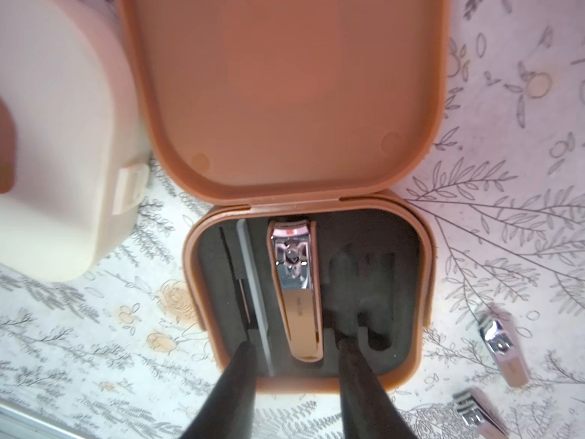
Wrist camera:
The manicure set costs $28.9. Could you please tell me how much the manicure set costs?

The manicure set costs $28.9.

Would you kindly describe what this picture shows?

A gripper is positioned over an open orange-brown grooming case on a floral-patterned surface, with a pale case and other small tan-and-metal items nearby.

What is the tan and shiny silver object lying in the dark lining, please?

A nail clipper

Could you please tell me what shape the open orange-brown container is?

Square with rounded corners

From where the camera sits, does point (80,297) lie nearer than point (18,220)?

Nope.

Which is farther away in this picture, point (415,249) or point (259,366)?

Point (259,366).

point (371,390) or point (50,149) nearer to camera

Point (371,390).

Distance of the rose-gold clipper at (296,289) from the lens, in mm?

112 mm.

